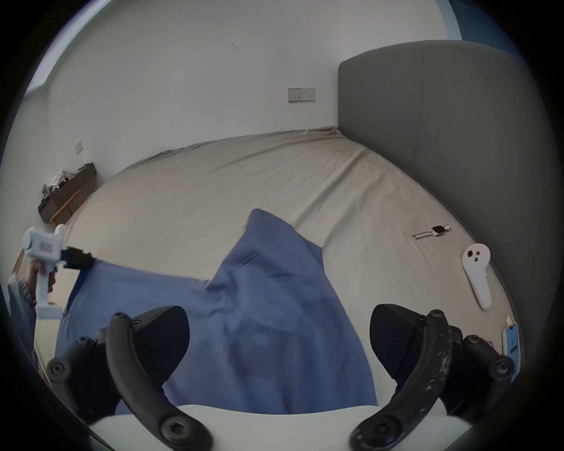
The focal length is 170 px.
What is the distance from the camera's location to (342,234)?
0.934 feet

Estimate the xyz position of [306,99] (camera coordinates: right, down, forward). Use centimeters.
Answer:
(16.2, -83.7, 88.7)

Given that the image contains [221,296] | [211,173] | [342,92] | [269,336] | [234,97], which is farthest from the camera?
[234,97]

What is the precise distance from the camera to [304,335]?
165 millimetres

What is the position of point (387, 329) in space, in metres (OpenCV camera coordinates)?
(0.054, 0.053, 0.064)

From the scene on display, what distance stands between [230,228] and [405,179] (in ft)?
1.783

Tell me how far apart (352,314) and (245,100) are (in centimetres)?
119.6

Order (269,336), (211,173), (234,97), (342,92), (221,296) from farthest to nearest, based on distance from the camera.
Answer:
(234,97) → (342,92) → (211,173) → (221,296) → (269,336)

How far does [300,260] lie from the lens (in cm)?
24.0

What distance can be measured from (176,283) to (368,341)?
290 millimetres

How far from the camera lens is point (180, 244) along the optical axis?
0.295 m

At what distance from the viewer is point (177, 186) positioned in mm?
507

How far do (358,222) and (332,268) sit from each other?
0.125 metres

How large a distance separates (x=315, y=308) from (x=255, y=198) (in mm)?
287

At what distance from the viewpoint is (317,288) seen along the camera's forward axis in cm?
20.7

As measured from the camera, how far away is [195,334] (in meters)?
0.164

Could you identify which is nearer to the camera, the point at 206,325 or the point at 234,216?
the point at 206,325

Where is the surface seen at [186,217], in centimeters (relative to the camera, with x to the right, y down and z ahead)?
(-23.0, -2.1, 36.1)

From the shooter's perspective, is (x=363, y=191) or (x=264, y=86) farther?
(x=264, y=86)

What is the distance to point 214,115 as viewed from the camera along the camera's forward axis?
35.52 inches

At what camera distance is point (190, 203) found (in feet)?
1.331

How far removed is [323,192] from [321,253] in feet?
0.622

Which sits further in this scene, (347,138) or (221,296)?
(347,138)
